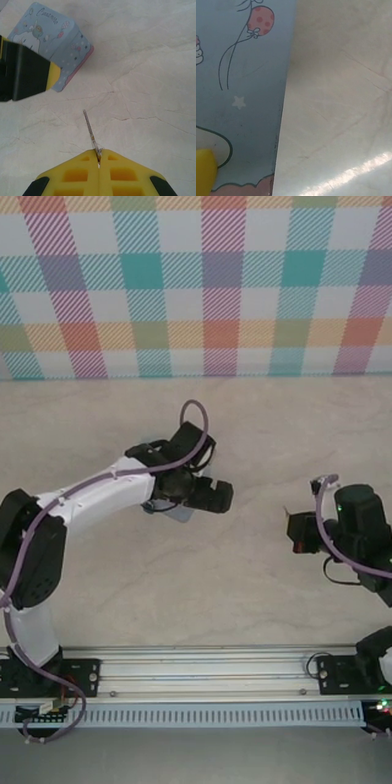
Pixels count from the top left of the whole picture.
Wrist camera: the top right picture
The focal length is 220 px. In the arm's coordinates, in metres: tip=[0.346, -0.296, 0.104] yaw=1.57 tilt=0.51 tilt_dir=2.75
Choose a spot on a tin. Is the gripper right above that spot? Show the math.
Tin: at (221, 56)
Spot straight below the gripper: (301, 124)
Error right in the image ~ -0.046 m
Error up in the image ~ 0.047 m
Image right, in the arm's axes = (cos(yaw), sin(yaw)) = (cos(1.57), sin(1.57)) = (0.001, 1.000)
Image up, in the arm's axes = (-sin(yaw), cos(yaw)) = (-1.000, 0.001)
Move = error right * image right + error up * image up = -0.046 * (0.001, 1.000) + 0.047 * (-1.000, 0.001) = (-0.047, -0.046) m
Goal = tip + move = (0.346, -0.296) + (-0.047, -0.046) = (0.299, -0.342) m
Distance to move = sqrt((-0.047)**2 + (-0.046)**2) = 0.066 m
Lined up (within 0.02 m)? 0.066 >= 0.02, so no
